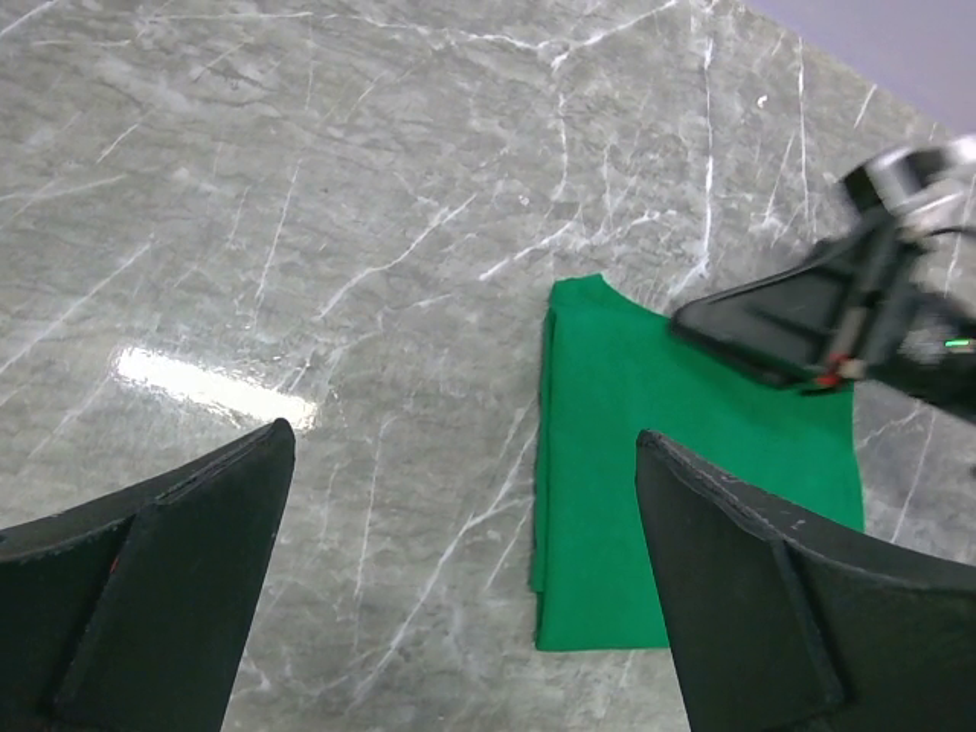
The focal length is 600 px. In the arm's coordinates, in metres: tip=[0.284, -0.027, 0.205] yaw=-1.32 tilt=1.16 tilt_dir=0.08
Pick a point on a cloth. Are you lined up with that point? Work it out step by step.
Cloth: at (618, 380)
Going straight down, the gripper lands at: (347, 482)
Error right in the image ~ 0.163 m
Error up in the image ~ 0.069 m
Image right, in the arm's axes = (cos(yaw), sin(yaw)) = (cos(-1.32), sin(-1.32)) = (0.248, -0.969)
Image up, in the arm's axes = (-sin(yaw), cos(yaw)) = (0.969, 0.248)
Move = error right * image right + error up * image up = 0.163 * (0.248, -0.969) + 0.069 * (0.969, 0.248) = (0.107, -0.141) m
Goal = tip + move = (0.284, -0.027) + (0.107, -0.141) = (0.391, -0.168) m
Distance to move = sqrt(0.107**2 + (-0.141)**2) = 0.177 m
Lined up (within 0.02 m)? 0.177 >= 0.02, so no
